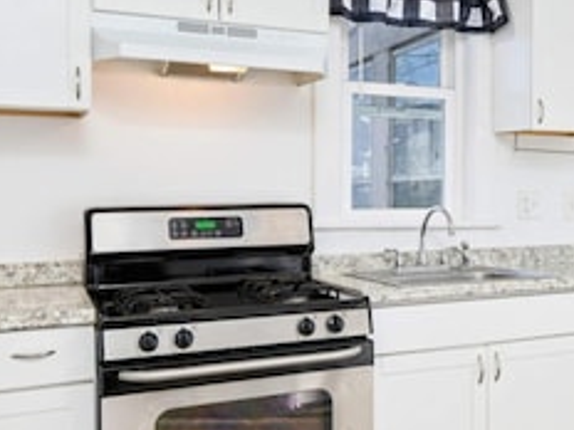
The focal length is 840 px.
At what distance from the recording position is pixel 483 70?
3.51 metres

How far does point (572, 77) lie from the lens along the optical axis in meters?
3.31

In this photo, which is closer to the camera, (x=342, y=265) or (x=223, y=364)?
(x=223, y=364)

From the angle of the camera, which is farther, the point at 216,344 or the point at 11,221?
the point at 11,221

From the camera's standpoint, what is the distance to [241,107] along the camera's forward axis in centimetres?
315

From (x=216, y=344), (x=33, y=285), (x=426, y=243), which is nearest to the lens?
(x=216, y=344)

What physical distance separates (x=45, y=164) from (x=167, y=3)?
2.18 ft

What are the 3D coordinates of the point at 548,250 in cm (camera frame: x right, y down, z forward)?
(117, 16, 361)

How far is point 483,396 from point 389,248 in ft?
2.61

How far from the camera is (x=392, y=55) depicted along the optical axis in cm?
345

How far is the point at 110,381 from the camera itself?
2.30m

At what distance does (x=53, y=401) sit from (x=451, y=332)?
3.99 ft

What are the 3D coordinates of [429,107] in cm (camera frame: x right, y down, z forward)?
(61, -46, 354)

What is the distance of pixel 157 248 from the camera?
288 cm

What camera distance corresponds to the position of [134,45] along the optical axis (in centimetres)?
261

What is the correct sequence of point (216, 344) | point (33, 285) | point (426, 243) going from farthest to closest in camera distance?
1. point (426, 243)
2. point (33, 285)
3. point (216, 344)

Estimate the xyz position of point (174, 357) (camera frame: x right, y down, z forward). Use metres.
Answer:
(-0.29, 0.38, 2.34)

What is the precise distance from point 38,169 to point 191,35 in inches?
26.6

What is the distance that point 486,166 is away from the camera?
3.51 meters

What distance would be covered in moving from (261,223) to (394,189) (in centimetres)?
68

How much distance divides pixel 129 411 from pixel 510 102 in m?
1.97

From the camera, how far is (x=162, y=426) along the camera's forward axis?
2.33m

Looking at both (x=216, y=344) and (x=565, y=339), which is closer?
(x=216, y=344)
